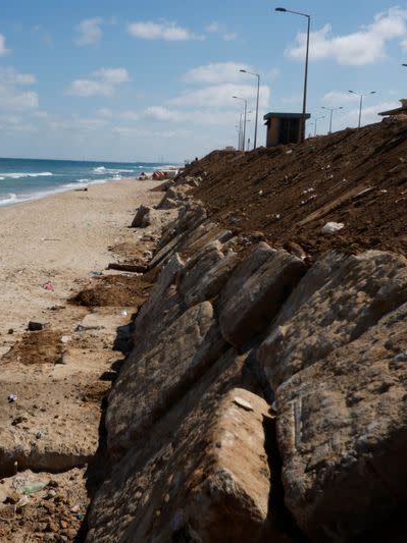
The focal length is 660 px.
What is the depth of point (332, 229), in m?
6.28
